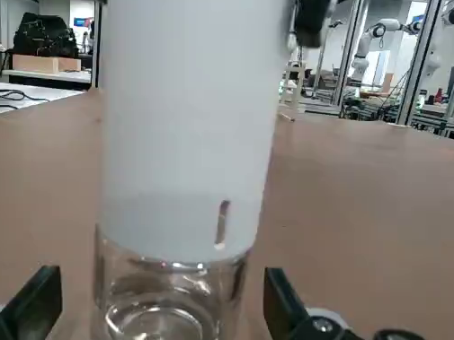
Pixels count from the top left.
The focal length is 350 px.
In a straight line, how far is the bottle at (191, 108) from the fingertips? [mm] Answer in JSON.

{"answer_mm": 88}

